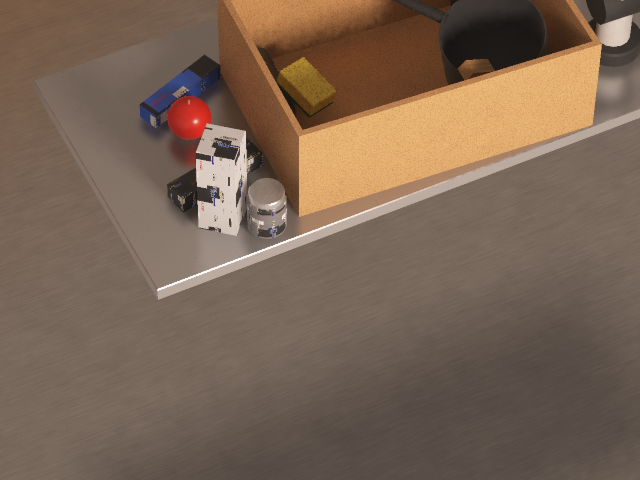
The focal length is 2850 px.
Q1. Please give distance of the box at pixel (180,88) from the pot at pixel (486,32).
A1. about 0.59 m

Q2. Looking at this photo, what's the depth of the pot at pixel (486,32)?
A2. about 5.41 m

Q3. How far back from the lens is the box at pixel (180,88)?
A3. about 5.40 m

Q4. Determine the distance from the jar at pixel (266,208) to the sponge at pixel (306,87).
A4. about 0.31 m

Q5. Distance of the sponge at pixel (306,87) from the lens?
A5. about 5.33 m

Q6. Give an estimate of the distance between the spot at (64,37) and the spot at (275,207).
A6. about 1.47 m

Q7. Is the jar at pixel (266,208) less than 10 m from the camera?
A7. yes

